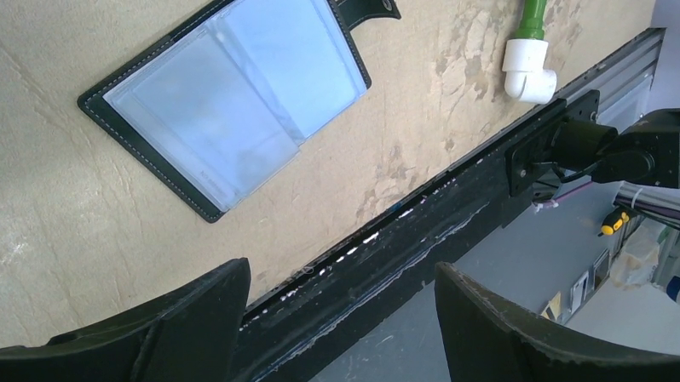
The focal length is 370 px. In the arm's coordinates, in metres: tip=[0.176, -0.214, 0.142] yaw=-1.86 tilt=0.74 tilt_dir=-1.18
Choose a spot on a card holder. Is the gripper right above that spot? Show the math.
Card holder: at (212, 106)
Where the gripper would land: (236, 183)
Gap right in the picture ≈ -0.010 m
Gap up in the picture ≈ 0.050 m
Picture right, in the arm's axes = (cos(yaw), sin(yaw)) = (cos(-1.86), sin(-1.86)) = (-0.285, -0.958)
Picture up, in the arm's axes = (-sin(yaw), cos(yaw)) = (0.958, -0.285)
Move = gap right × picture right + gap up × picture up = -0.010 × (-0.285, -0.958) + 0.050 × (0.958, -0.285) = (0.051, -0.005) m
Goal = tip + move = (0.176, -0.214) + (0.051, -0.005) = (0.227, -0.219) m
Distance to move = √(0.051² + (-0.005)²) = 0.051 m
Lined up (within 0.02 m)? 0.051 ≥ 0.02, so no
